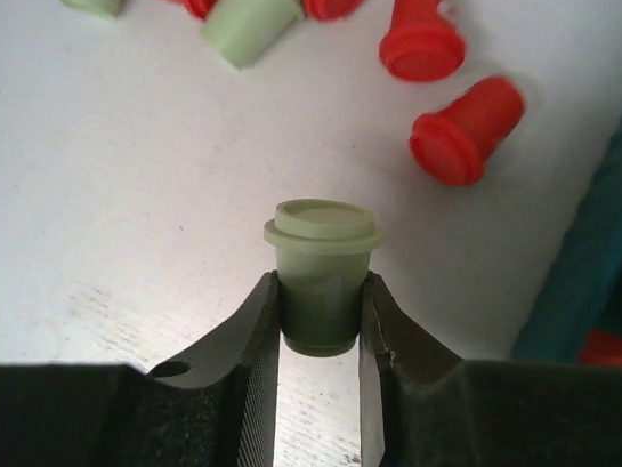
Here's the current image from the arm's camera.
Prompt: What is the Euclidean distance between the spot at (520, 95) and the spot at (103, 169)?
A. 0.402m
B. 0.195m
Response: B

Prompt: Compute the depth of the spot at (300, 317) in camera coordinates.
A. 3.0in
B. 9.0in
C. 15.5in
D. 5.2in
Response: D

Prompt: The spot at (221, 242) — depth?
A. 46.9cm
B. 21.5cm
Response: B

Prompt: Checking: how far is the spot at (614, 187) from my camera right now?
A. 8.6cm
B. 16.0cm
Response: B

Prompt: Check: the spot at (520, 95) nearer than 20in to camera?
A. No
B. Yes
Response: B

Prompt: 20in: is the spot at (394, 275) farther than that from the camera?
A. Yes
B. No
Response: B

